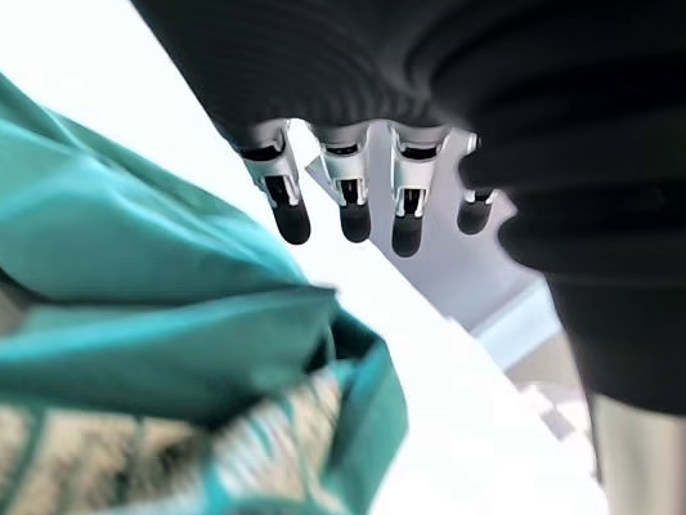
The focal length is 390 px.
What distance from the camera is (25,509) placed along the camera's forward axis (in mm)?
99

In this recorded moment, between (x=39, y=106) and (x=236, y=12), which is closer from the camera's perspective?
(x=236, y=12)

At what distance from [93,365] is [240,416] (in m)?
0.046

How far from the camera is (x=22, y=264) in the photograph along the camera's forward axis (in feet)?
0.497

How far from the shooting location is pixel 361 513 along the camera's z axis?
14.6 cm

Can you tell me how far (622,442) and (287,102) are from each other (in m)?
0.098

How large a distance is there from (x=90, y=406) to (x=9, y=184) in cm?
9.4

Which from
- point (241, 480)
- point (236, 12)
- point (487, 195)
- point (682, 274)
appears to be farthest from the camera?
point (487, 195)

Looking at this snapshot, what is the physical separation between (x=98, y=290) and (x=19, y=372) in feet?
0.165

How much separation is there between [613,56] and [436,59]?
0.025 meters

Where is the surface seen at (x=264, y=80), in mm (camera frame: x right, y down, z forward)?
(-16, -36, 85)

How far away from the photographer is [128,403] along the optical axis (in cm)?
12.3

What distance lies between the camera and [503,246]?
7.1 centimetres

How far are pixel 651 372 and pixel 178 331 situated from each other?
12.6cm

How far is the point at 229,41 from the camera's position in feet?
0.253

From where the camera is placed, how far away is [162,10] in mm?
73

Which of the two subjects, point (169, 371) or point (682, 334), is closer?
point (682, 334)

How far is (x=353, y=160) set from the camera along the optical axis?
5.78 inches

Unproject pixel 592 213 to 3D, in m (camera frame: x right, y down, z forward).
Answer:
(0.038, -0.007, 0.057)

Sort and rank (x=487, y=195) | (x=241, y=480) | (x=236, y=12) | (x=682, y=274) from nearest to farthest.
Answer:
(x=682, y=274) → (x=236, y=12) → (x=241, y=480) → (x=487, y=195)

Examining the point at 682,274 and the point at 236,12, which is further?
the point at 236,12

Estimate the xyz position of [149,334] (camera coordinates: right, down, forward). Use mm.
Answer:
(-59, 24, 125)

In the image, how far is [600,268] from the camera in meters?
0.057
